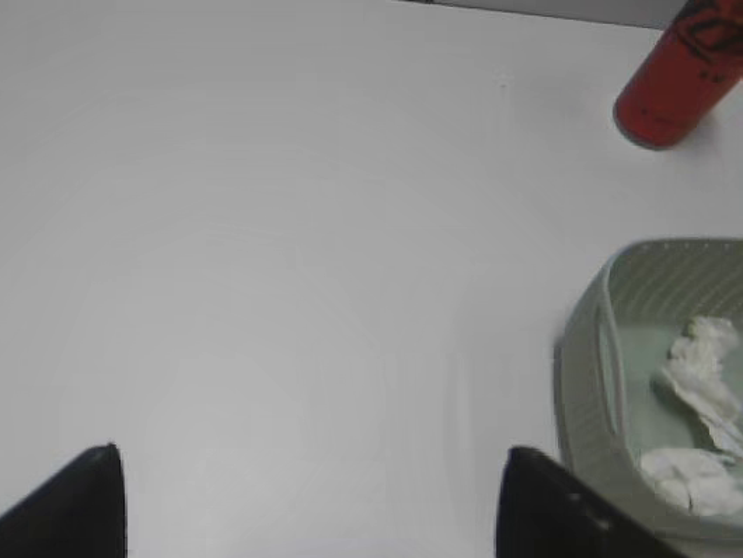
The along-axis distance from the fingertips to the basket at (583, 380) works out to 9.3 inches.
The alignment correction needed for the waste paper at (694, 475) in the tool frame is 8.7 inches to the right and 6.0 inches down.
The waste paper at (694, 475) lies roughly 14.2 inches from the fingertips.
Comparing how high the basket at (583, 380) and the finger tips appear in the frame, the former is higher.
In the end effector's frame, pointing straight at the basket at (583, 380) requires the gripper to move down.
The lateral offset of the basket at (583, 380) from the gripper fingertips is 5.9 inches to the right.
